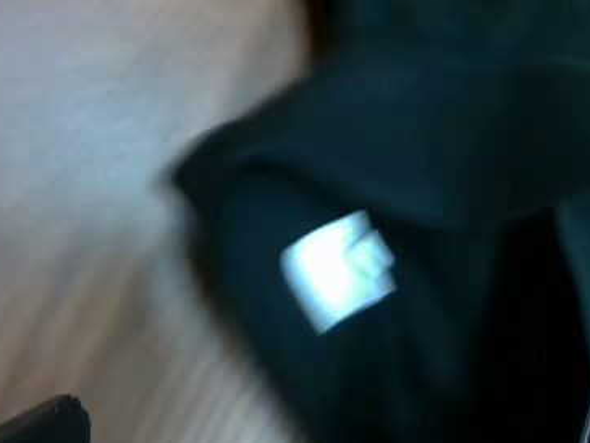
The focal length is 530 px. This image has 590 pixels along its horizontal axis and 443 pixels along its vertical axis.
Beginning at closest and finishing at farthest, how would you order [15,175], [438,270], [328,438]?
[438,270] → [15,175] → [328,438]

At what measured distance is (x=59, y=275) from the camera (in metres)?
0.194

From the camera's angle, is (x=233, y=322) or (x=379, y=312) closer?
(x=379, y=312)

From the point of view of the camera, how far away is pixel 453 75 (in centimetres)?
16.9

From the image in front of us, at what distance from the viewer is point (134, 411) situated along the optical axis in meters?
0.199

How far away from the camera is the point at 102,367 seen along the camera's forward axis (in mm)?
196

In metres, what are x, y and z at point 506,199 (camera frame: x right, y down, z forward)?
(0.063, -0.007, 0.152)

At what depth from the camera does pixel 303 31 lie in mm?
224

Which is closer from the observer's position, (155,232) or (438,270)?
(438,270)

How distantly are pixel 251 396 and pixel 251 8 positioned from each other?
0.514 feet

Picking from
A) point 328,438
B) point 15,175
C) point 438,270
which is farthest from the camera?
point 328,438

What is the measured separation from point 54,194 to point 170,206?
40mm

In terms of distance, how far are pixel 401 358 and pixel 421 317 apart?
0.67 inches

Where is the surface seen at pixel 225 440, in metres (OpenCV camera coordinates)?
(-0.027, 0.087, 0.208)

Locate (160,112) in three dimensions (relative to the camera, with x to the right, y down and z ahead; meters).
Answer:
(-0.050, -0.041, 0.206)

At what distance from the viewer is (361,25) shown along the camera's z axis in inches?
7.10

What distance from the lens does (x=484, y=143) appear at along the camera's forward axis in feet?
0.516

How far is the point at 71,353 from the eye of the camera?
194mm

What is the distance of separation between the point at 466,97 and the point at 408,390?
0.104 m

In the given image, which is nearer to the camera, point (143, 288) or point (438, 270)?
point (438, 270)

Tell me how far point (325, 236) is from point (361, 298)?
2.5 centimetres

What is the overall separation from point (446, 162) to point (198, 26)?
0.378 ft

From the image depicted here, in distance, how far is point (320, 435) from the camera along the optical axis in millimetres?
214
